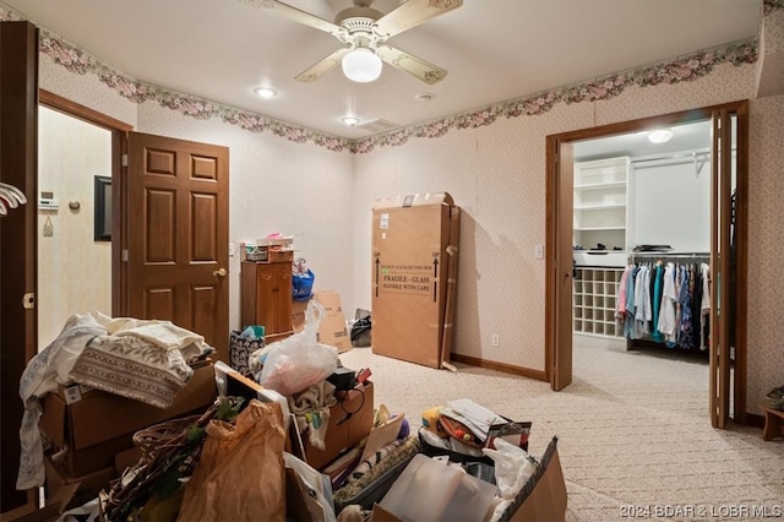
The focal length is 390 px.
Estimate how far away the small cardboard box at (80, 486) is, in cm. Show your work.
Opposite edges: (47, 476), (115, 476)
Physical span ≈ 25.4 cm
Span in the image = 115 − 47 = 68 px
Depth = focal length × physical span / span in the image = 390 × 25.4 / 68 = 145.7 cm
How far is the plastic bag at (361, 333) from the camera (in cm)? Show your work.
Opposite edges: (364, 316), (363, 347)
Physical span ≈ 38.1 cm
Span in the image = √((364 − 363)² + (347 − 316)²) = 31 px
Depth = focal length × physical span / span in the image = 390 × 38.1 / 31 = 479.3 cm
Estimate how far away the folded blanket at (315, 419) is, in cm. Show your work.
Opposite edges: (323, 380), (323, 450)
Physical span ≈ 30.0 cm
Span in the image = 450 − 380 = 70 px
Depth = focal length × physical span / span in the image = 390 × 30.0 / 70 = 167.1 cm
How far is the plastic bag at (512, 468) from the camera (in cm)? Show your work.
Opposite edges: (482, 449), (518, 492)
Physical span ≈ 20.0 cm
Span in the image = √((518 − 482)² + (492 − 449)²) = 56 px
Depth = focal length × physical span / span in the image = 390 × 20.0 / 56 = 139.3 cm
